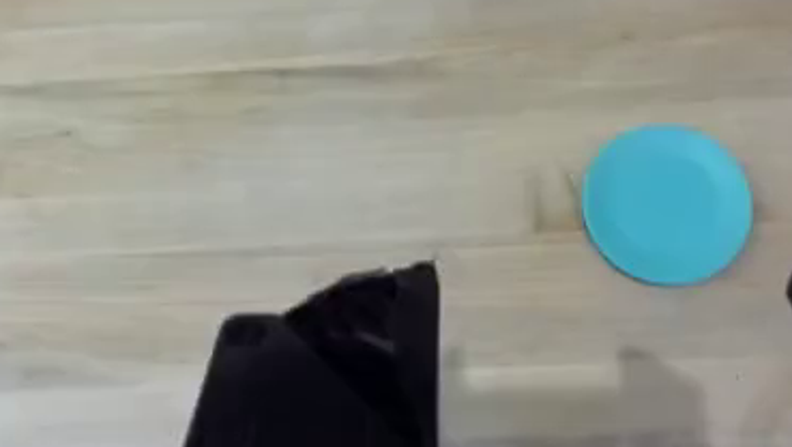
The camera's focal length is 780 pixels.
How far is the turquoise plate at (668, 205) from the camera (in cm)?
52.3
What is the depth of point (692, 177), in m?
0.54
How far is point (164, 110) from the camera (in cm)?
58.0
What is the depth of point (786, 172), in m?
0.55
